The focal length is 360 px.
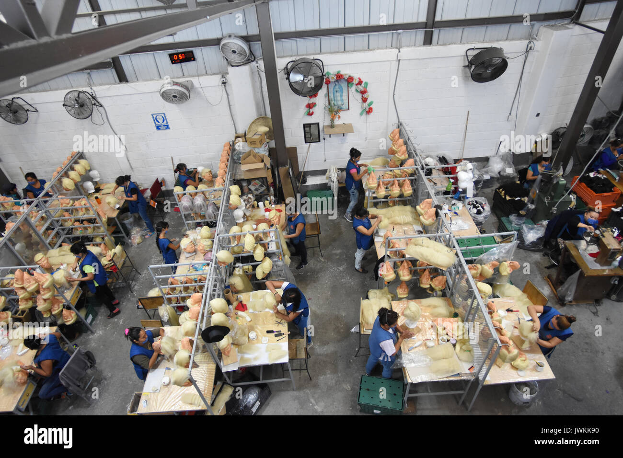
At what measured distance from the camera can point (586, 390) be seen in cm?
559

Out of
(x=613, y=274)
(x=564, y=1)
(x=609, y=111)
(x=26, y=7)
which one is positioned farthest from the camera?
(x=609, y=111)

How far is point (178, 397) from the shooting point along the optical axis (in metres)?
4.87

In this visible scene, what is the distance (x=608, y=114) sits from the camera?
937cm

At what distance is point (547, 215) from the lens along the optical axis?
8.09 meters

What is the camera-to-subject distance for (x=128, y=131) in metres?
8.82

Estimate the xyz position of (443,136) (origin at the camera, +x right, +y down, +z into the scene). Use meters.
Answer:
(3.49, -2.45, 9.43)

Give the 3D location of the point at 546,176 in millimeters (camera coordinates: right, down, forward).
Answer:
(5381, -1212, 8133)

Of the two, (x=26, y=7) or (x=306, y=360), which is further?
(x=306, y=360)

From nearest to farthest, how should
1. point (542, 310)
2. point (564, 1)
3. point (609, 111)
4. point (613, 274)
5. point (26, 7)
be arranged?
point (26, 7)
point (542, 310)
point (613, 274)
point (564, 1)
point (609, 111)

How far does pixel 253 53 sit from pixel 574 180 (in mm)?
7982

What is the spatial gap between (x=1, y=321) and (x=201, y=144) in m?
5.46

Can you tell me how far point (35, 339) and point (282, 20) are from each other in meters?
7.46

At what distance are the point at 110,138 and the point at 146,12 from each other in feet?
10.2

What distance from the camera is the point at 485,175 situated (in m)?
9.41

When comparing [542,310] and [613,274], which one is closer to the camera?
[542,310]

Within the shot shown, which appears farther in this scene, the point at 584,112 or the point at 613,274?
the point at 584,112

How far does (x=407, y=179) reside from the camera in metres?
7.31

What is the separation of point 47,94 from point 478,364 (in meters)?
10.3

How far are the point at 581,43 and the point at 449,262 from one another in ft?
22.4

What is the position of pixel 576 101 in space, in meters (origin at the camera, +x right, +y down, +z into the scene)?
(6.71, -3.22, 9.00)

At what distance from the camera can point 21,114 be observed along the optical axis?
8.29 metres

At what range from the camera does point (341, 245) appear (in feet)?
27.5
